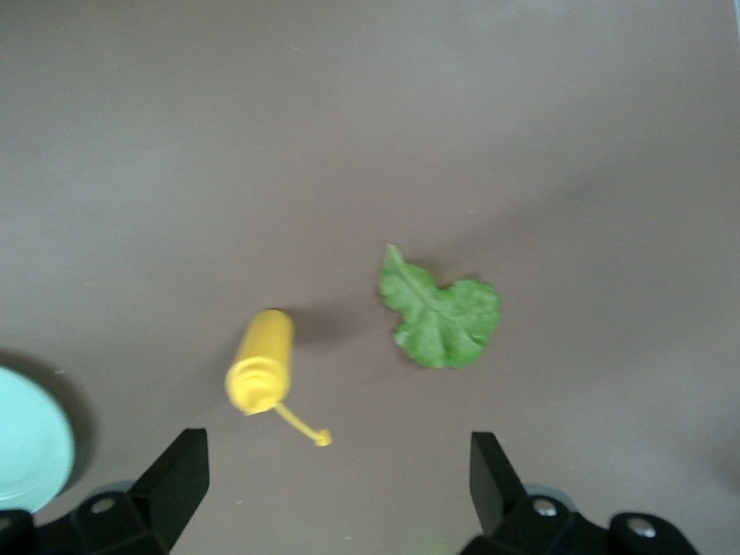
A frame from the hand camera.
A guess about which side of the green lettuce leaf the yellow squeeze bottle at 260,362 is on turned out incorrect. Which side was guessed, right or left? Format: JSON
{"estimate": "right"}
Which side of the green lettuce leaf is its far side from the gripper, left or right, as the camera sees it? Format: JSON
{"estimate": "right"}
